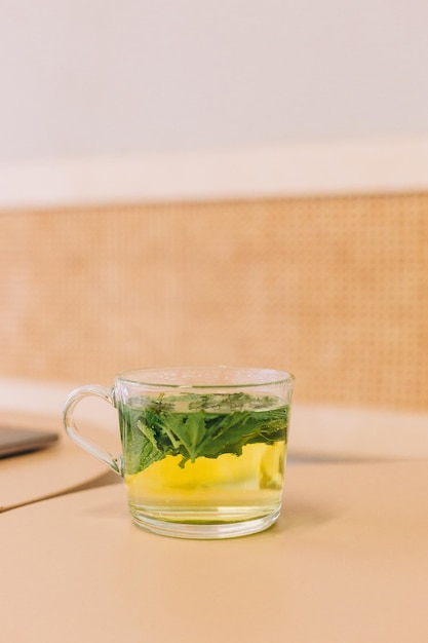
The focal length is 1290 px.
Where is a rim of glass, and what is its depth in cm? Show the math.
Position in the image: (268, 381)
Opposite edges: (116, 377), (295, 377)
Span in pixels = 295 - 116 = 179 px
True span ≈ 9.1 cm
Distance = focal length · true span / span in pixels = 1290 · 9.1 / 179 = 65.6 cm
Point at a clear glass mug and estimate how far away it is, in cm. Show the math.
Position in the image: (197, 447)
Opposite edges: (64, 410), (283, 469)
Span in pixels = √((283 - 64)² + (469 - 410)²) = 227 px
True span ≈ 11.1 cm
Distance = focal length · true span / span in pixels = 1290 · 11.1 / 227 = 63.1 cm
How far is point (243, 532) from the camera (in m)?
0.634
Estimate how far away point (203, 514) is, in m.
0.628
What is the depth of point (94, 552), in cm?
61.8
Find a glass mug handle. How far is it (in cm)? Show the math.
Position in the image: (76, 431)
Opposite edges: (79, 386), (119, 475)
Span in pixels = √((119 - 79)² + (475 - 386)²) = 98 px
True span ≈ 5.1 cm
Distance = focal length · true span / span in pixels = 1290 · 5.1 / 98 = 67.1 cm
